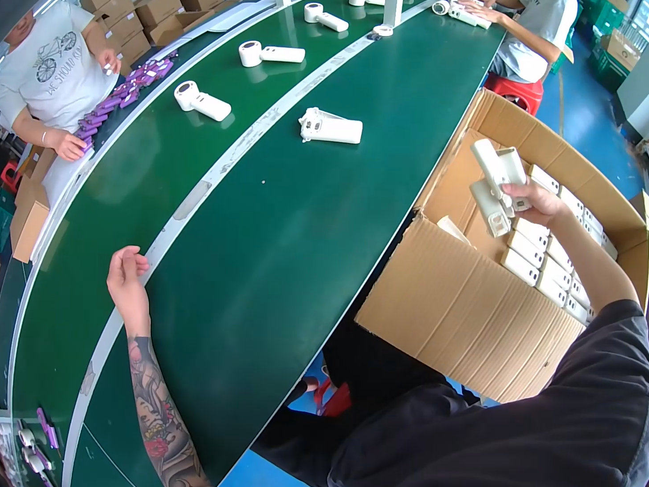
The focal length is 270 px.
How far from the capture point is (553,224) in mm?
335

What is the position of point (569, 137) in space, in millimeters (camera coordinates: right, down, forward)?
(1803, -798, 1287)

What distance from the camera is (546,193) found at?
0.33m

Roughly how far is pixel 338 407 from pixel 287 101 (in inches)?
26.55

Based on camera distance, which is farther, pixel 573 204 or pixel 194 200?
pixel 573 204

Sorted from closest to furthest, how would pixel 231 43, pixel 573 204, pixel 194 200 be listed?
pixel 194 200
pixel 573 204
pixel 231 43

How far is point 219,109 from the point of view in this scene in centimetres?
49.9

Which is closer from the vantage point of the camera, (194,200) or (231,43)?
(194,200)

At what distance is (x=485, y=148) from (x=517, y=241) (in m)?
0.24

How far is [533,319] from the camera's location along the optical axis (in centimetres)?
33.9

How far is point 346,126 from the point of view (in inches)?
17.28

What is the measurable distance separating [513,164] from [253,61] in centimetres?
63.3

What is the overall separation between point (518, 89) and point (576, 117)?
1.31 metres

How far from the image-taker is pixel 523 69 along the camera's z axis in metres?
0.80

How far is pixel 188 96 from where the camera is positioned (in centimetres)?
49.6

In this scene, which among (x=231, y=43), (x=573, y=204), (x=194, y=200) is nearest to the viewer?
(x=194, y=200)

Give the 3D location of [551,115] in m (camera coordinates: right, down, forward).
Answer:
(1.682, -0.969, 1.334)

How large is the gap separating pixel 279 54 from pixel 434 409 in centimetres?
81.9

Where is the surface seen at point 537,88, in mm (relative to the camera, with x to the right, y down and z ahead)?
(1083, -812, 910)

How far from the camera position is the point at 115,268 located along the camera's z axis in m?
0.34

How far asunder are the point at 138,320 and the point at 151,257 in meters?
0.13

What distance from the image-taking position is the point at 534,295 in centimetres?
34.1
